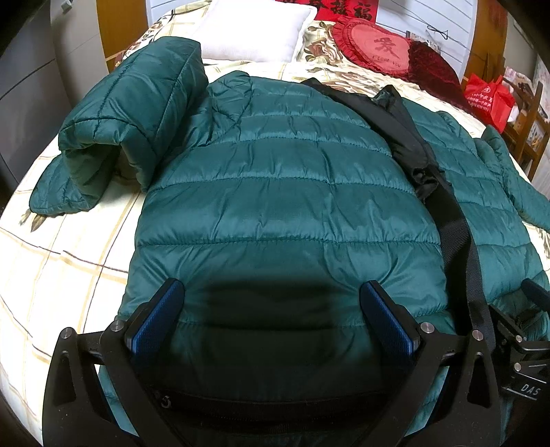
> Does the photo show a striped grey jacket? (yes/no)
No
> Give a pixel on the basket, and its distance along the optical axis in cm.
I'd need a view that shows the basket, and this one doesn't.
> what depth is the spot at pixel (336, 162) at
15.1 centimetres
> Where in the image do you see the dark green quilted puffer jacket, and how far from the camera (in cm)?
(282, 206), 12.3 centimetres
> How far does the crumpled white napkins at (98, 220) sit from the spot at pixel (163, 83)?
I'd need a view that shows the crumpled white napkins, and this one doesn't.
